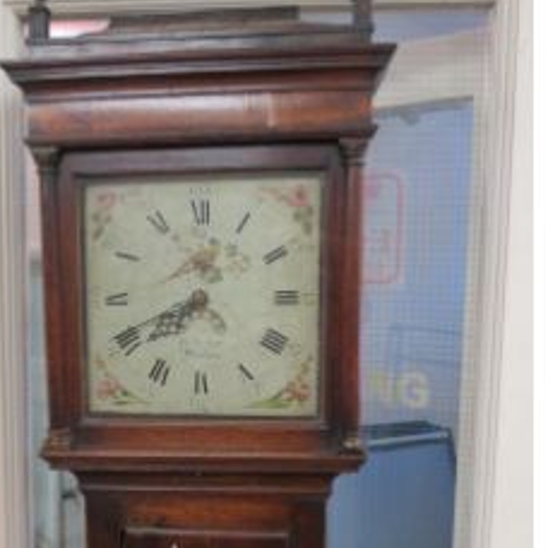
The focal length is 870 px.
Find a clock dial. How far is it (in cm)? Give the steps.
Location: (203, 296)
Endpoints: (176, 414), (229, 179)
Size in the image = sqrt((229 - 176)**2 + (414 - 179)**2) = 241 px
True size ~ 29.9 cm
Depth = focal length * true size / size in the image = 870 * 29.9 / 241 = 107.9 cm
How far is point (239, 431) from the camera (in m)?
1.078
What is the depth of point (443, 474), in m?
1.519
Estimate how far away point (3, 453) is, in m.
1.425
